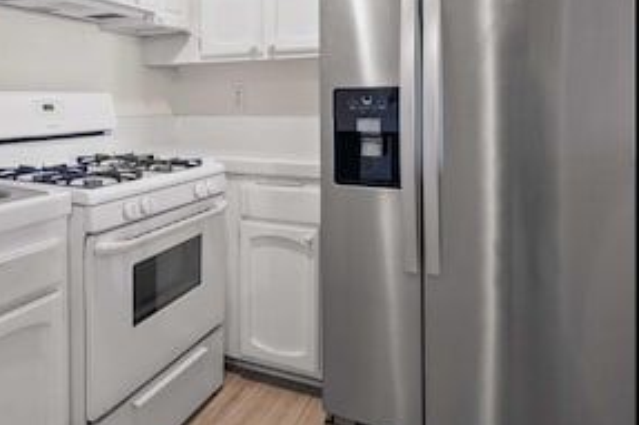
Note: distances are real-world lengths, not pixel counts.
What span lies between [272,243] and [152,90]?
3.71ft

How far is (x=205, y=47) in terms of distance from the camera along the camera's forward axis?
2505 millimetres

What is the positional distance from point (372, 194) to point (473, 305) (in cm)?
46

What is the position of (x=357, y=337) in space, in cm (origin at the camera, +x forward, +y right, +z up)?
(201, 10, -42)

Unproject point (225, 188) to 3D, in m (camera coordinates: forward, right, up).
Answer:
(2.30, -0.43, 0.12)

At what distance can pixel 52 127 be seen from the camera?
1.95 meters

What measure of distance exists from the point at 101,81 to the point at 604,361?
220 centimetres

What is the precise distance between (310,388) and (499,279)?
1.03 meters

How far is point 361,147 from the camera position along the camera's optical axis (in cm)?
190

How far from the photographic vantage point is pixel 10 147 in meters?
1.77

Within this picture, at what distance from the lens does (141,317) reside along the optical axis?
1.72 metres

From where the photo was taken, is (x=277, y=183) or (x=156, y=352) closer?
(x=156, y=352)

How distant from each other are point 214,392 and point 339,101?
4.36 ft

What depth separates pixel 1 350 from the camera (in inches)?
48.9

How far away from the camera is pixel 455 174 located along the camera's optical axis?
1792 mm

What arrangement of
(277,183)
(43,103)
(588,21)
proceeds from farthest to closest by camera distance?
(277,183), (43,103), (588,21)

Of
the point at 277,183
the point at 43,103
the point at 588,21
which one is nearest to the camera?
the point at 588,21

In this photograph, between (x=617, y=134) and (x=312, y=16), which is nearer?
(x=617, y=134)

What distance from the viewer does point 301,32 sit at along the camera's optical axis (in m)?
2.36

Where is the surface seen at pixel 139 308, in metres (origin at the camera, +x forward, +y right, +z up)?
(1.71, -0.61, -0.31)

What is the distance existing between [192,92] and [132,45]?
18.0 inches

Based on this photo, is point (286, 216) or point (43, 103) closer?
point (43, 103)

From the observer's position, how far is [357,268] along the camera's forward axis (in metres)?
1.96
